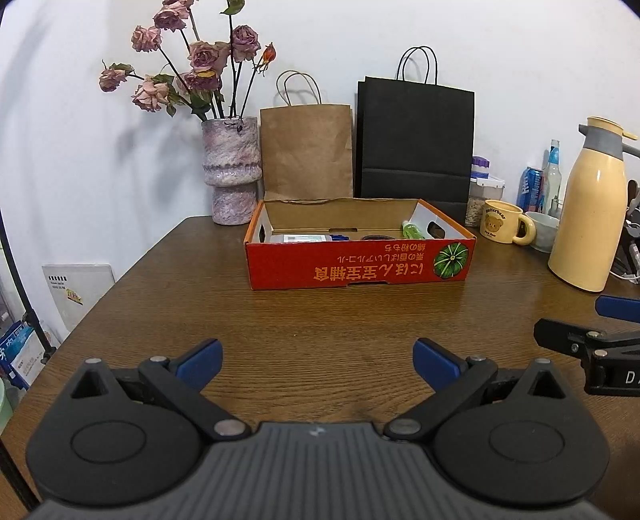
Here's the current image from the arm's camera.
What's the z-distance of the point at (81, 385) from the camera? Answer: The camera is 6.6 cm from the point at (81, 385).
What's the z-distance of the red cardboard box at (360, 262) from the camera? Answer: The camera is 39.4 cm from the red cardboard box at (360, 262).
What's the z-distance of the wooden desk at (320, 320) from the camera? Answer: The camera is 34.4 cm from the wooden desk at (320, 320).
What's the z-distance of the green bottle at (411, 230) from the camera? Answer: The camera is 53.7 cm from the green bottle at (411, 230).
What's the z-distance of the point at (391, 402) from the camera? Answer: The camera is 23.5 cm from the point at (391, 402).
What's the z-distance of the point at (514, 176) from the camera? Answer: The camera is 69.8 cm from the point at (514, 176).
